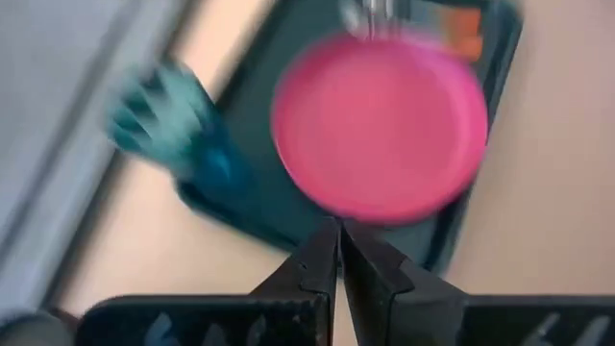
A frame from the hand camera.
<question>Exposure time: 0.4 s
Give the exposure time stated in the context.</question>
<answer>0.4 s</answer>
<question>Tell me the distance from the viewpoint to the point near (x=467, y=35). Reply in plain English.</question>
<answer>The point near (x=467, y=35) is at a depth of 46.7cm.</answer>
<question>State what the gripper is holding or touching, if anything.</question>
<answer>The gripper does not appear to be holding anything.</answer>
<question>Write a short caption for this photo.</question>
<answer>A blurry wrist-camera view of a pink plate on a dark tray, with a gripper at the bottom edge.</answer>
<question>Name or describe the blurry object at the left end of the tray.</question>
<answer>A light teal and blue object</answer>
